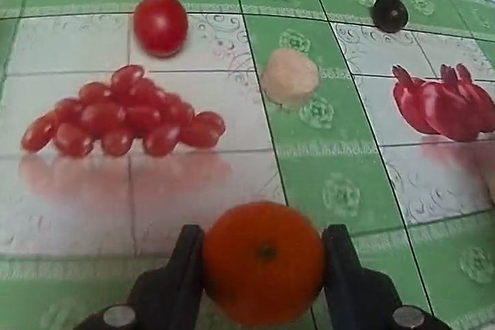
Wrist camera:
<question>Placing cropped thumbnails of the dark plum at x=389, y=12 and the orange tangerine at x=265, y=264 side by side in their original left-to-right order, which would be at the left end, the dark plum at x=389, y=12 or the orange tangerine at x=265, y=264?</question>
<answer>the orange tangerine</answer>
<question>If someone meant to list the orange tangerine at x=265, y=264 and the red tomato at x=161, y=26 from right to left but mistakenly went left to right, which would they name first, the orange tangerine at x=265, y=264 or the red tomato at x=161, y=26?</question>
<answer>the red tomato</answer>
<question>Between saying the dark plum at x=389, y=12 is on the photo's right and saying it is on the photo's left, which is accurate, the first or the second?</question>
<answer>the first</answer>
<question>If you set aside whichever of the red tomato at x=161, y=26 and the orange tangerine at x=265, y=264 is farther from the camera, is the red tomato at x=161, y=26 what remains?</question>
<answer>no</answer>
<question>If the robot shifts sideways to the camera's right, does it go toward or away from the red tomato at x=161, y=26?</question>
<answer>away from</answer>
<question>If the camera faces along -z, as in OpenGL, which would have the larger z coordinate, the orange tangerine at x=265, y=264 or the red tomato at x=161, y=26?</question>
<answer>the orange tangerine</answer>
